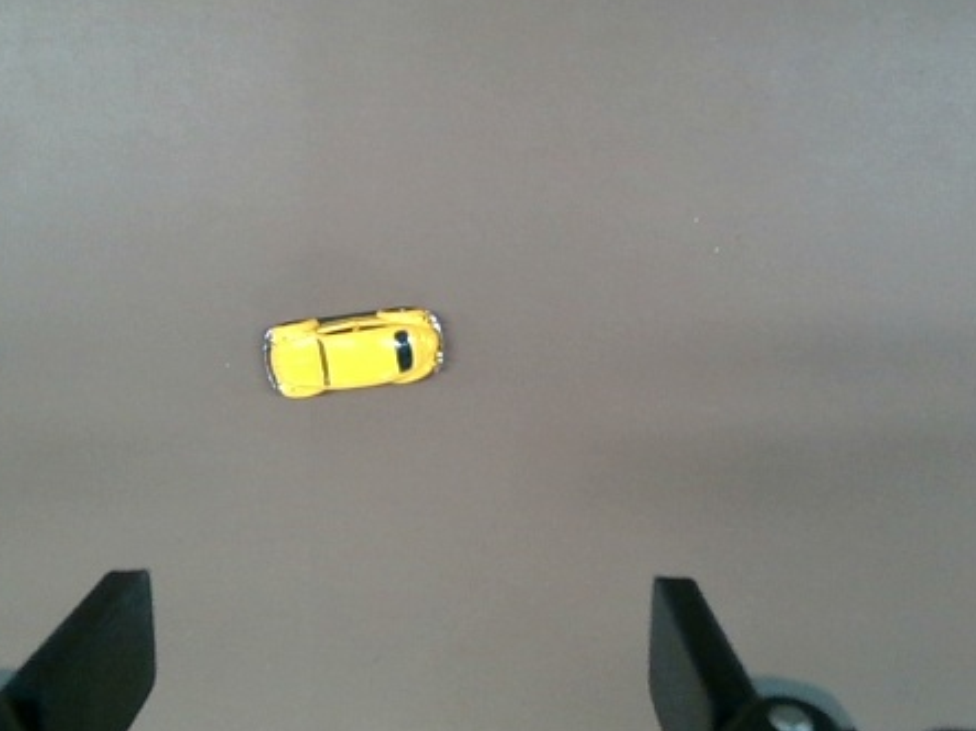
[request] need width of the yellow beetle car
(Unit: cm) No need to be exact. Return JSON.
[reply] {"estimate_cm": 4}
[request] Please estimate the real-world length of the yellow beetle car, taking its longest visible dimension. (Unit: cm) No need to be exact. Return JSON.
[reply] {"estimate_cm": 11}
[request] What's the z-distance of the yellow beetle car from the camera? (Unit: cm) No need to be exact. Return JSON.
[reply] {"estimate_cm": 51}
